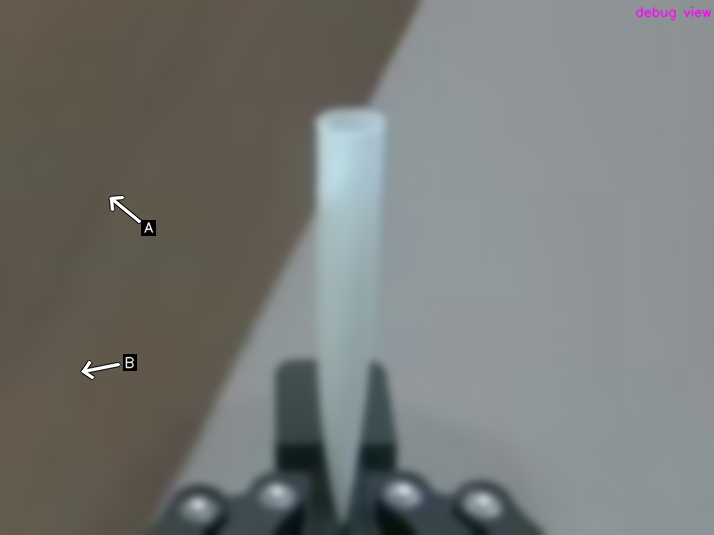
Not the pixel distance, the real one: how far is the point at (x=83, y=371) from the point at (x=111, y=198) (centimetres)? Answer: 9.2
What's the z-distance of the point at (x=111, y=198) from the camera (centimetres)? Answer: 45.8
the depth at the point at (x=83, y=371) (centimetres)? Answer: 50.3
